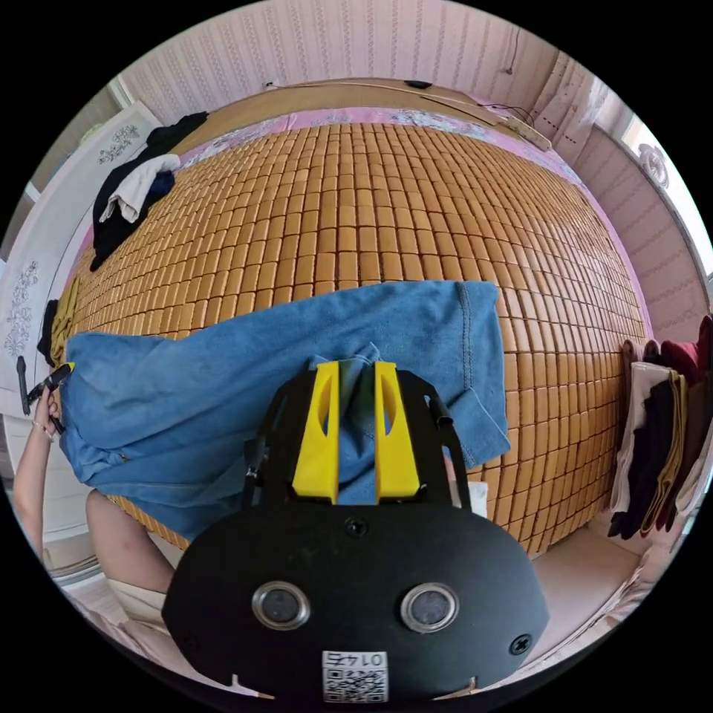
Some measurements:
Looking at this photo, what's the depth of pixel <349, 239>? Pixel <349, 239> lies at roughly 20.1 centimeters from the camera.
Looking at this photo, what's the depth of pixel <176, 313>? Pixel <176, 313> lies at roughly 20.1 centimeters from the camera.
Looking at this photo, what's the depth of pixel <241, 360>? Pixel <241, 360> lies at roughly 17.1 centimeters from the camera.
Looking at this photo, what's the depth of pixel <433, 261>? Pixel <433, 261> lies at roughly 19.5 centimeters from the camera.
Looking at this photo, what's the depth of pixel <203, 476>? Pixel <203, 476> lies at roughly 15.3 centimeters from the camera.
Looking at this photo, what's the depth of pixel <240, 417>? Pixel <240, 417> lies at roughly 16.3 centimeters from the camera.
